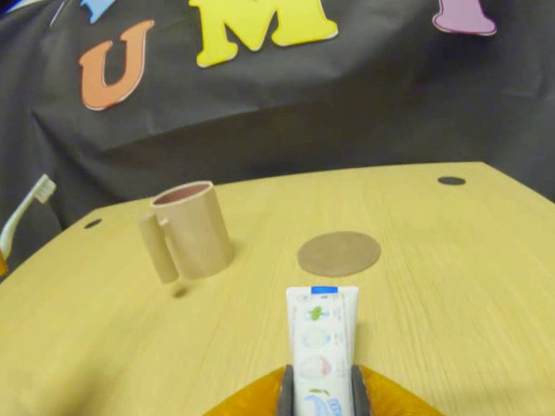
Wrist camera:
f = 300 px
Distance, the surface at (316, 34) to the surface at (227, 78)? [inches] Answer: 9.3
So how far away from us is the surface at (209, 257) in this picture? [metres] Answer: 0.318
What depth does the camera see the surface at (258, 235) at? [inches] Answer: 15.4
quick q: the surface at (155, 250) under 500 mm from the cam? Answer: Yes.
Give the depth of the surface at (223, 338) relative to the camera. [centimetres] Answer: 21.9
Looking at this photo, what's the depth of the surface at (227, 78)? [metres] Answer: 0.633
